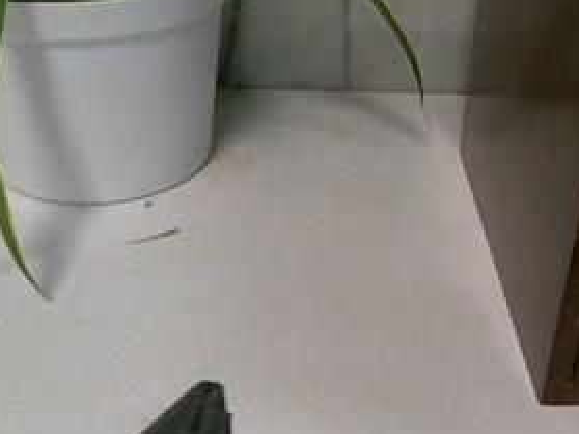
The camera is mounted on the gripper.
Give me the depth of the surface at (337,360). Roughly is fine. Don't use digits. Sixteen inches
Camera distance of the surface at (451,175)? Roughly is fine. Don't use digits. Twenty-two inches
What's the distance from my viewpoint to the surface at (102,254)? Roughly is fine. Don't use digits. Nineteen inches
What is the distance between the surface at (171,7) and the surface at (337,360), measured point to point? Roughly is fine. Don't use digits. Eight inches
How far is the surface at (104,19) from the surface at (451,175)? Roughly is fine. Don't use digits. Ten inches
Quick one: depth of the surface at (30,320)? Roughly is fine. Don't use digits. Seventeen inches
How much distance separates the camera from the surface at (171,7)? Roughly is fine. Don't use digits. Eighteen inches
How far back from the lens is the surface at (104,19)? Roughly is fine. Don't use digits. Seventeen inches
